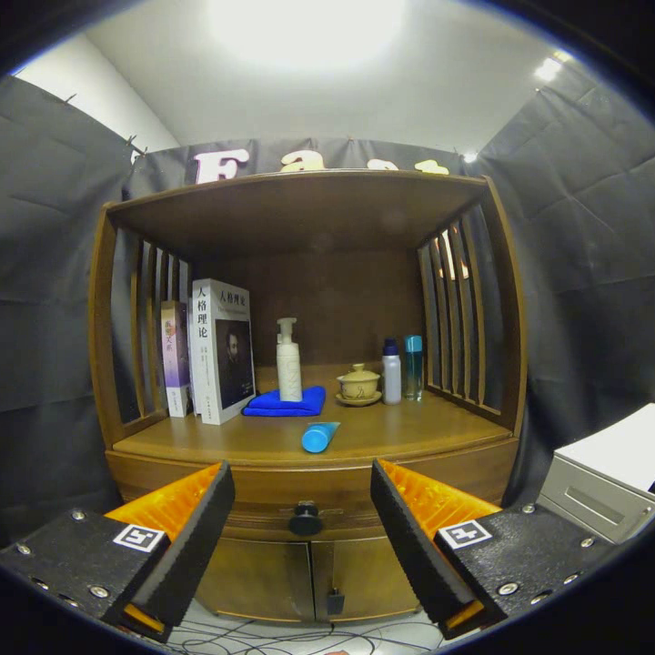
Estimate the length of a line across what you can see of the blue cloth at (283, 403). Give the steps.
Physical size ≈ 14.0 cm
Edges: (246, 407), (324, 400)
Size in pixels = √((324 - 246)² + (407 - 400)²) = 78 px
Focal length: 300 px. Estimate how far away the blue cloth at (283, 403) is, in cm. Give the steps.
Depth = focal length × physical size / size in pixels = 300 × 14.0 / 78 = 53.8 cm
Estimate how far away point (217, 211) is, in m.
0.40
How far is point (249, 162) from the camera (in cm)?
116.4
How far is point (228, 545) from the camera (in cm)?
27.9
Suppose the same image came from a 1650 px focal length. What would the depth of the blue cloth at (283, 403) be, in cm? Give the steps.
Depth = focal length × physical size / size in pixels = 1650 × 14.0 / 78 = 296.2 cm
